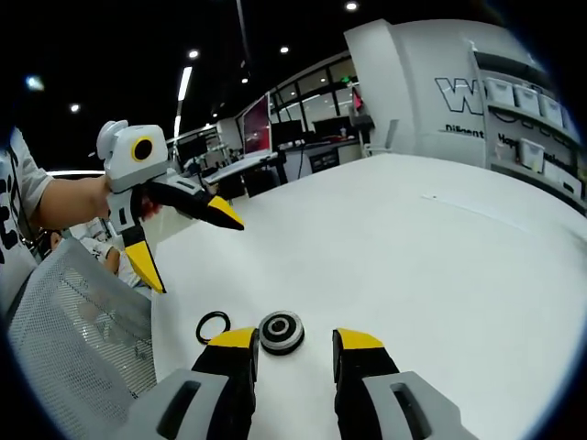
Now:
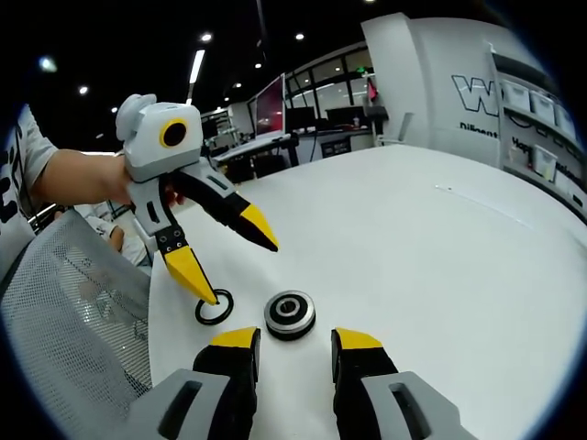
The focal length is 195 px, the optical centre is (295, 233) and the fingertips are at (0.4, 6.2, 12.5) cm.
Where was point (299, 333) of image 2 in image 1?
[290, 348]
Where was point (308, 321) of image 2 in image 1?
[297, 337]
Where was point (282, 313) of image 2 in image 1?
[274, 332]
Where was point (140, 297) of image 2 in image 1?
[140, 319]
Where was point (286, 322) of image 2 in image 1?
[278, 339]
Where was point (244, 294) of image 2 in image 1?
[240, 311]
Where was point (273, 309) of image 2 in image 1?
[266, 328]
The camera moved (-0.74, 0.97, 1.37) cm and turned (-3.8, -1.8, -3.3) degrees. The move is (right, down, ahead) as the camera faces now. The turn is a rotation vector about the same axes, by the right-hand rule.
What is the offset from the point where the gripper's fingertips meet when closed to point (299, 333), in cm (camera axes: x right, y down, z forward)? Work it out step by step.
Match in image 1: (290, 348)
Lens distortion: too large to triangulate
Depth by eye: about 13.9 cm
Right of the camera: about 0.3 cm
Down from the camera: about 7.8 cm
From the fingertips = (right, down, depth) - fingertips = (0.3, 7.8, 13.9) - (0.4, 6.2, 12.5) = (-0.1, 1.6, 1.4) cm
Would closing now pinch that exact spot? maybe
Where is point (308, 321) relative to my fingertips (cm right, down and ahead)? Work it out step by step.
Match in image 1: (297, 337)
Lens distortion: small
Without the rotation = (297, 337) rotated by (3.8, 1.8, 3.3) degrees = (298, 321)
Disparity in x = 298 - 308 = -10 px
Pixels from centre = 298 - 295 = 3 px
Depth = (focal length * move right - pixels from centre * move ahead) / disparity = (195 * (-0.74) - 3 * 1.37) / (-10) = (-144.3 - 4.11) / (-10) = -148.41 / (-10) = 14.8 cm
Right of the camera: about 1.1 cm
Down from the camera: about 7.2 cm
From the fingertips = (right, down, depth) - fingertips = (1.1, 7.2, 14.8) - (0.4, 6.2, 12.5) = (0.7, 1.0, 2.3) cm
Would closing now pinch that exact spot? no
